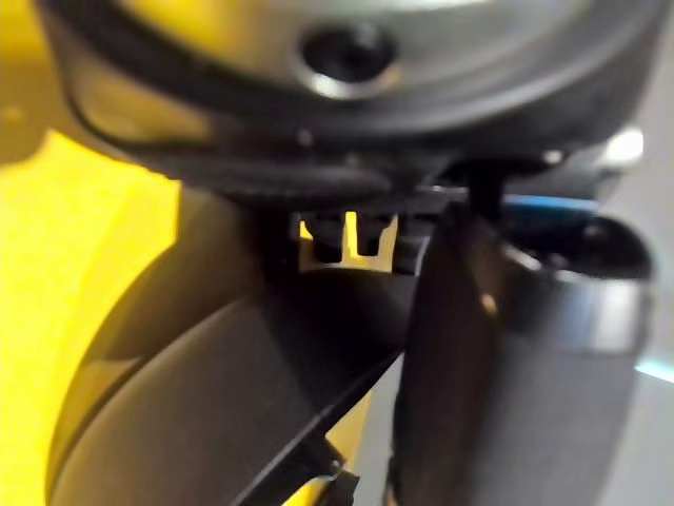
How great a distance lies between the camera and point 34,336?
0.225ft

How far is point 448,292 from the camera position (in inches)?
2.15

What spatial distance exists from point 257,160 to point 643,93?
78 mm

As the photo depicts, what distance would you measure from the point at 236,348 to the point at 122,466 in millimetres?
34

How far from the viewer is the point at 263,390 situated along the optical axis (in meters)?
0.077

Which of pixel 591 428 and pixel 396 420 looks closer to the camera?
pixel 591 428

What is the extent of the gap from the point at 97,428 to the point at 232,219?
6.3cm

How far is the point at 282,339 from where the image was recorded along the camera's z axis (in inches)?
3.30

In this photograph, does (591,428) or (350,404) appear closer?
(591,428)

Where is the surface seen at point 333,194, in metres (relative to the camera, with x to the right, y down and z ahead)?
(-0.004, -0.015, 0.063)

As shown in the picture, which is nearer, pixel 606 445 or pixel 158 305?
pixel 606 445

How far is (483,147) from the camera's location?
0.163 feet

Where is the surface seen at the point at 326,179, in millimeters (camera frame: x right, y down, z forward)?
(-4, -17, 58)

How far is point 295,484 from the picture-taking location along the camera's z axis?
8.3 centimetres

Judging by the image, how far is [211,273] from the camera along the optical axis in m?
0.095

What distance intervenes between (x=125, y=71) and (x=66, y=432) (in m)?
0.086

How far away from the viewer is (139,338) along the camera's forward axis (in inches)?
3.46

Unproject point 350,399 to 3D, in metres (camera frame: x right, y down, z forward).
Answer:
(0.000, 0.032, 0.080)

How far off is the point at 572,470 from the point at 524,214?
1.61 inches

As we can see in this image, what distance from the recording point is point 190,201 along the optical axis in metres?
0.086

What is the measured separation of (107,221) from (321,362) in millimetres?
61
